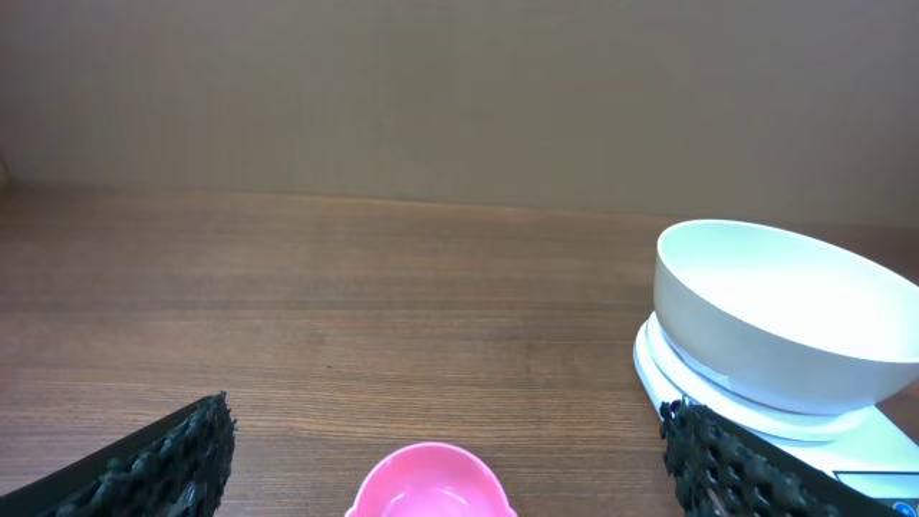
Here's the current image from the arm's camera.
**What's the image-vertical offset of the scale at (853, 445) from the gripper's line in the wrist camera?
A. down 15.6 cm
B. up 15.6 cm**
A

**The round plain white bowl at (790, 316), relative to the gripper: left side or right side?
A. left
B. right**
B

**Which way and how far, horizontally and vertically, to line the fingers up with the pink scoop at (428, 481)?
A. left 1.6 cm, up 13.7 cm
B. left 1.6 cm, down 13.7 cm**
B

**How much lateral travel brings the tool tip in line with the scale at (853, 445)?
A. left 24.3 cm
B. right 24.3 cm**
B

**Estimate how much forward motion is left before the fingertips come level with the scale at (853, 445).
A. 1.9 cm
B. 6.9 cm
C. 3.6 cm
D. 13.5 cm**
D

